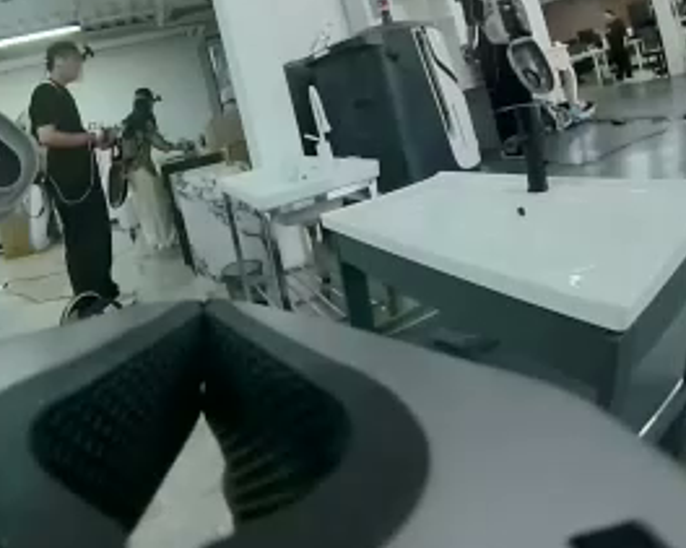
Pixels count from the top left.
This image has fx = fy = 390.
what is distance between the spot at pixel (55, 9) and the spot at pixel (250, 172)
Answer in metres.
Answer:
3.18
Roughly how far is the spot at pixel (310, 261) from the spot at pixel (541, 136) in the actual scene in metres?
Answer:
1.55
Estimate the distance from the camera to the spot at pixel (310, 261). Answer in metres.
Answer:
2.21
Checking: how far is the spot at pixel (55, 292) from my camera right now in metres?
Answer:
2.89
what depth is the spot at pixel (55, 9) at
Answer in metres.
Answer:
2.58
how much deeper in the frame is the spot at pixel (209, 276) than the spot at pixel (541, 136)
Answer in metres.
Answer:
1.48
